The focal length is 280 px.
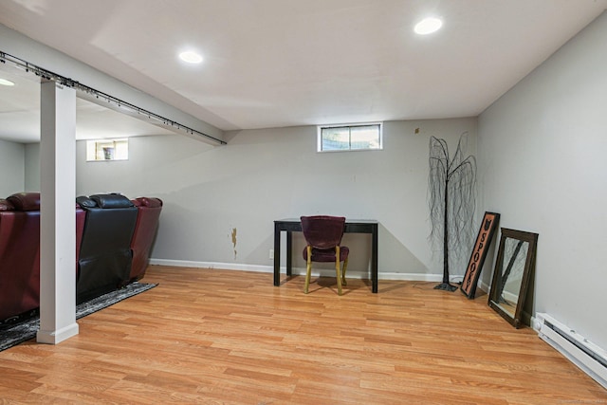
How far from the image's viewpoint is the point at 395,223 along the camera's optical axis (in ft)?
12.5

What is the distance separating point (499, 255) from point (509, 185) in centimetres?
72

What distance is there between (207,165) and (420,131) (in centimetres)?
320

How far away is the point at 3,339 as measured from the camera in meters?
2.06

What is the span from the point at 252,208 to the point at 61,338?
2597 millimetres

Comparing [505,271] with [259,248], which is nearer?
[505,271]

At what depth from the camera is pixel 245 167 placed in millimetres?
4285

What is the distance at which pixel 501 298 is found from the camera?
2693 millimetres

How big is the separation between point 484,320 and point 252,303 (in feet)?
7.13

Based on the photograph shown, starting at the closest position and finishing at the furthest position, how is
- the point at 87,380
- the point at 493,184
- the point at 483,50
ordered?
the point at 87,380 < the point at 483,50 < the point at 493,184

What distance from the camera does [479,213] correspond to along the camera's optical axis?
11.5 ft

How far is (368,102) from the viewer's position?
3.11 m

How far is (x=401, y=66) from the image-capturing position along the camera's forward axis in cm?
228

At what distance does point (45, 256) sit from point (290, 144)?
2.97 meters

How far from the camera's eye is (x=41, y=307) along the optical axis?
201 centimetres

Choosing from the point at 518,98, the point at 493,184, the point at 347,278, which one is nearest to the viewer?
the point at 518,98

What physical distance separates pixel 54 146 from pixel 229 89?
149 centimetres

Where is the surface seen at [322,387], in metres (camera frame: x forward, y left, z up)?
(1.56, -0.11, -1.04)

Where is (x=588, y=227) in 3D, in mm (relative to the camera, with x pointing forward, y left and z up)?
(1769, -1812, -157)

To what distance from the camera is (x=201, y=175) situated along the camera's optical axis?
4.44m

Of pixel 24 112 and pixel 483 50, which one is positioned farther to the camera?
pixel 24 112

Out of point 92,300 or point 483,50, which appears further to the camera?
point 92,300

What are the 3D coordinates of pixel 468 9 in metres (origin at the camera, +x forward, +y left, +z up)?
(1.59, -0.94, 1.10)
